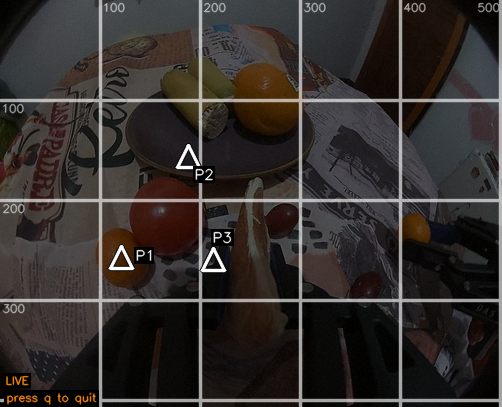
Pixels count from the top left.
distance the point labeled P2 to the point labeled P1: 10.0 centimetres
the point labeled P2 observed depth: 15.5 centimetres
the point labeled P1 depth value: 8.7 centimetres
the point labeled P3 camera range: 12.0 centimetres
